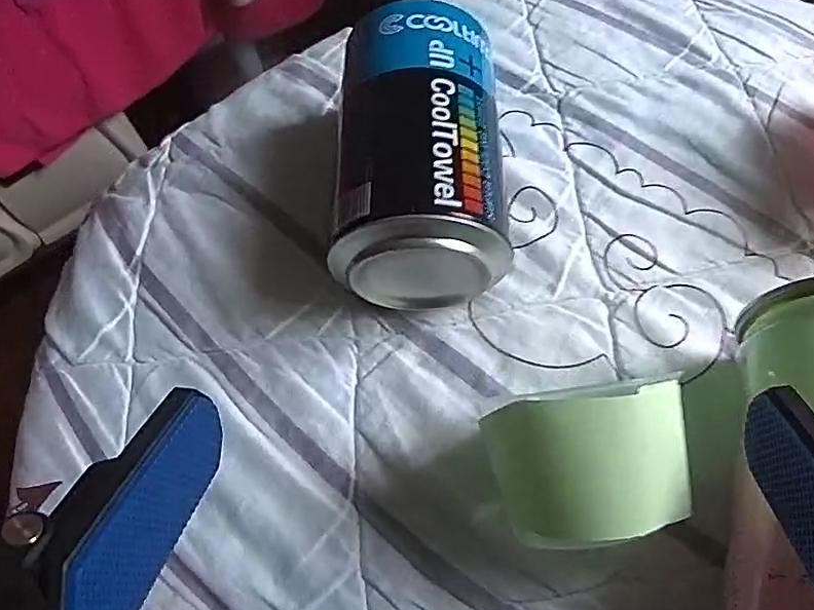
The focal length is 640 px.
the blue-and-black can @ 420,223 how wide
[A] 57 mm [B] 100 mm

A

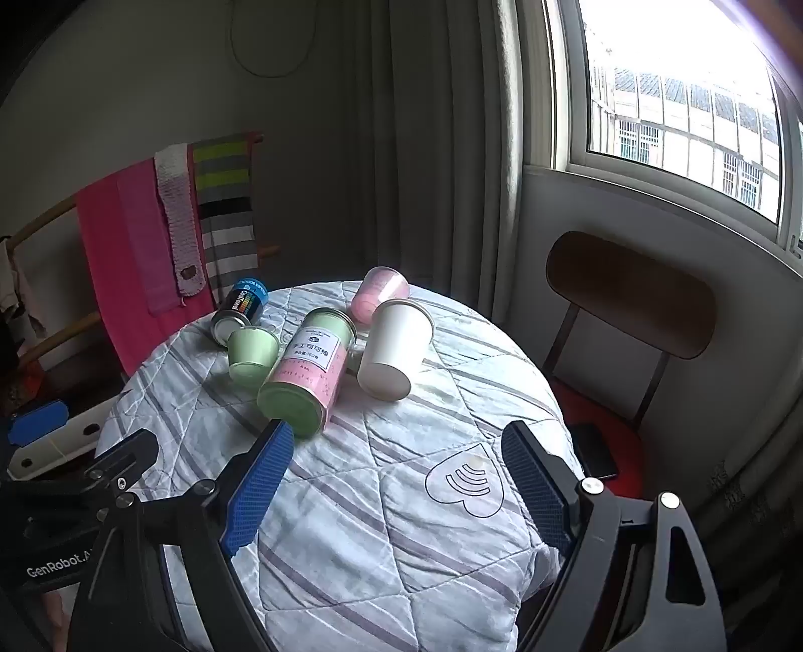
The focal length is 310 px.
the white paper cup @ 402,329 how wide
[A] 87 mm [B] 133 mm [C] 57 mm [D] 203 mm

C

